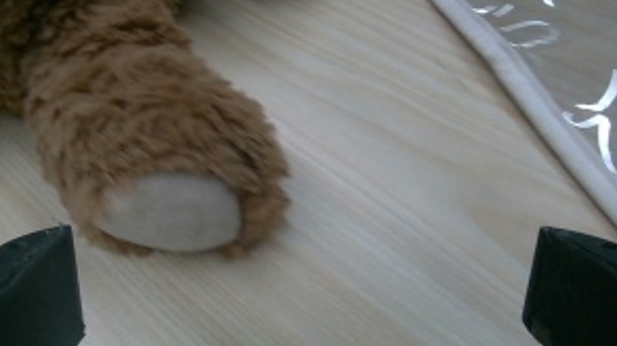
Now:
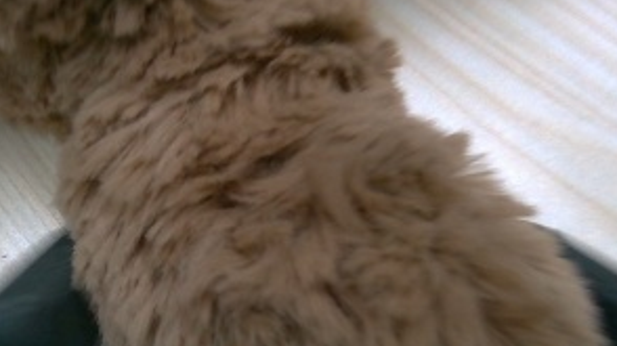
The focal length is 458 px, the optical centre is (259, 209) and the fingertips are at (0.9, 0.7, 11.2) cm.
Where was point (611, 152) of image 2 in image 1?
[366, 87]
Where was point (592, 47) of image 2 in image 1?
[358, 32]
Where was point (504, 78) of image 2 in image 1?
[302, 55]
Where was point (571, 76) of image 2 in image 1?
[344, 49]
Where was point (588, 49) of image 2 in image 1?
[355, 34]
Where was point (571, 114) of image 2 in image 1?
[343, 69]
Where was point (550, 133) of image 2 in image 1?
[330, 82]
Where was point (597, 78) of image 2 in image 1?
[359, 49]
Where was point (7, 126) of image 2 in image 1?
[3, 120]
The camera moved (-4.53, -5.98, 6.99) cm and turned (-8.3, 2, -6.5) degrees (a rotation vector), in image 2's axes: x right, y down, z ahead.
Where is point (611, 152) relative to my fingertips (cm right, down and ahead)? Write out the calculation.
In image 1: (366, 87)
Lens distortion: small
Corrected for the turn = (366, 87) rotated by (8.3, -2, 6.5) degrees = (372, 27)
Disparity in x = 372 - 611 = -239 px
Pixels from centre = 372 - 259 = 113 px
Depth = (focal length * move right - pixels from centre * move ahead) / disparity = (458 * (-4.53) - 113 * 6.99) / (-239) = (-2074.74 - 789.87) / (-239) = -2864.61 / (-239) = 12.0 cm
Right of the camera = (x - centre x) * depth / focal length = (611 - 259) * 12.0 / 458 = 9.2 cm
Down from the camera = (y - centre y) * depth / focal length = (152 - 209) * 12.0 / 458 = -1.5 cm
From the fingertips = (right, down, depth) - fingertips = (9.2, -1.5, 12.0) - (0.9, 0.7, 11.2) = (8.3, -2.2, 0.8) cm
Between the fingers? no
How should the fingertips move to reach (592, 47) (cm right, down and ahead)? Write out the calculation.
In image 1: (358, 32)
Lens distortion: small
Corrected for the turn = (358, 32) rotated by (8.3, -2, 6.5) degrees = (372, -35)
Disparity in x = 372 - 592 = -220 px
Pixels from centre = 372 - 259 = 113 px
Depth = (focal length * move right - pixels from centre * move ahead) / disparity = (458 * (-4.53) - 113 * 6.99) / (-220) = (-2074.74 - 789.87) / (-220) = -2864.61 / (-220) = 13.0 cm
Right of the camera: about 9.6 cm
Down from the camera: about -4.7 cm
From the fingertips = (right, down, depth) - fingertips = (9.6, -4.7, 13.0) - (0.9, 0.7, 11.2) = (8.7, -5.4, 1.8) cm
Between the fingers? no
